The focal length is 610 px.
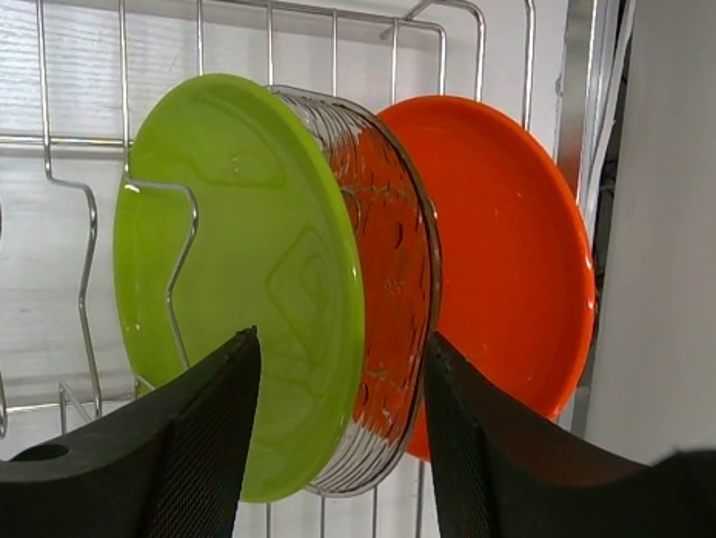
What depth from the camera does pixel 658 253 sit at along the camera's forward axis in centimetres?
41.4

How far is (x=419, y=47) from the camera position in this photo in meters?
0.317

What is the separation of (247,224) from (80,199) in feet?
0.361

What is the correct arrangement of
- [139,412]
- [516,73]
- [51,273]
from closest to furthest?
[139,412] < [51,273] < [516,73]

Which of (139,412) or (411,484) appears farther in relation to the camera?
(411,484)

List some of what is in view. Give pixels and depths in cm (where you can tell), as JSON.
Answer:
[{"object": "lime green round plate", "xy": [242, 285], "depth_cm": 20.3}, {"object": "clear ribbed round plate", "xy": [388, 301]}, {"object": "orange round plate", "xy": [511, 270], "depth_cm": 22.4}]

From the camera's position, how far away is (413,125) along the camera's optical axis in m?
0.247

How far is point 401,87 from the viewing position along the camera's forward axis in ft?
1.039

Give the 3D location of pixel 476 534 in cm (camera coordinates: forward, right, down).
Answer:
(7.6, 1.5, 3.4)

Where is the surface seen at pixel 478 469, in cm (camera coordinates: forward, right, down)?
(7.6, 1.5, 2.5)

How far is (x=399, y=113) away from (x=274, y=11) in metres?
0.088

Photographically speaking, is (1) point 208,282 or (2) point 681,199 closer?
(1) point 208,282

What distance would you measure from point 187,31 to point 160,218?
0.095m

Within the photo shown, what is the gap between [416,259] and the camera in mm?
177

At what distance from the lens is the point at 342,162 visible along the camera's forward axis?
7.32 inches

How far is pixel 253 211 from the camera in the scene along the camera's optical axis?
19.7 centimetres

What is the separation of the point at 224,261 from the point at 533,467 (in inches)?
6.18

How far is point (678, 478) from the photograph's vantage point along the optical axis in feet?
0.113
